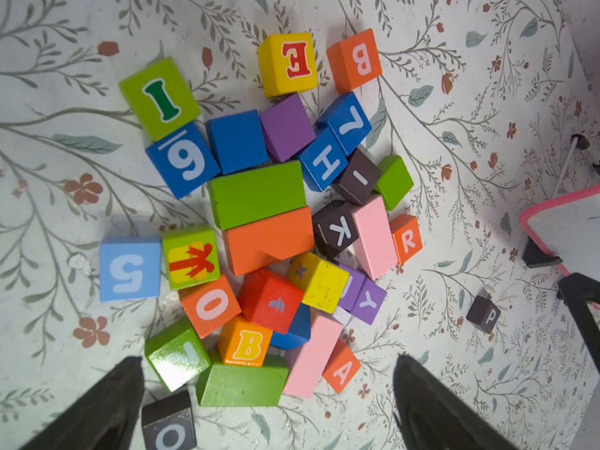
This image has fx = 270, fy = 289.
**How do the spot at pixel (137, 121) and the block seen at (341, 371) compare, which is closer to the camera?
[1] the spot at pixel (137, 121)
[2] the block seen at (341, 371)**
[1] the spot at pixel (137, 121)

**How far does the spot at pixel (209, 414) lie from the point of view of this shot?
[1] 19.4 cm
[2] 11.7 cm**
[1] 19.4 cm

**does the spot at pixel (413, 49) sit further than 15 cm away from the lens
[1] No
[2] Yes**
[2] Yes

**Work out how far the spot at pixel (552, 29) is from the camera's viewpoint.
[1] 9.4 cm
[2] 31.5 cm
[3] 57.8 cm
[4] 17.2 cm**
[2] 31.5 cm

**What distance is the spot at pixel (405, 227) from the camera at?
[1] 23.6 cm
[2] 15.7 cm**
[1] 23.6 cm

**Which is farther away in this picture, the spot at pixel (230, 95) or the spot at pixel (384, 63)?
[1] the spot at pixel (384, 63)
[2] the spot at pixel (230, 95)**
[1] the spot at pixel (384, 63)

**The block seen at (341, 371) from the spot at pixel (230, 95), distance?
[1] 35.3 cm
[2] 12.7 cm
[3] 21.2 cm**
[3] 21.2 cm

